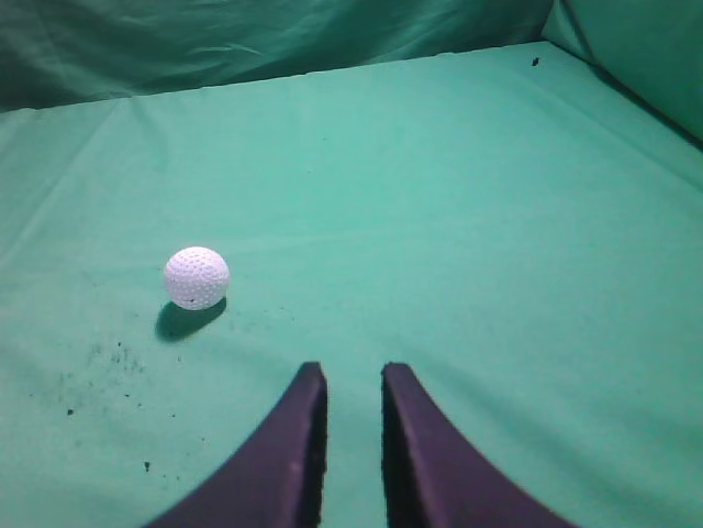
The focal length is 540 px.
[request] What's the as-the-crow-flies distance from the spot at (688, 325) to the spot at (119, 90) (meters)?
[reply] Looks like 0.685 m.
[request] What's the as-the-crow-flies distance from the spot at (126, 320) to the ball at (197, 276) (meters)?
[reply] Looks like 0.065 m.
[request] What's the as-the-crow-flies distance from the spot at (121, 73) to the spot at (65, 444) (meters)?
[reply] Looks like 0.548 m.
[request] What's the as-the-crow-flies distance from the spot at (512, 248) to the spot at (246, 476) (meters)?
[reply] Looks like 0.298 m.
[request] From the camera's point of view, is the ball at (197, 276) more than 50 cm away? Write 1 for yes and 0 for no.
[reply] 0
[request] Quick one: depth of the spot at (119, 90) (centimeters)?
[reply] 70.7 cm.
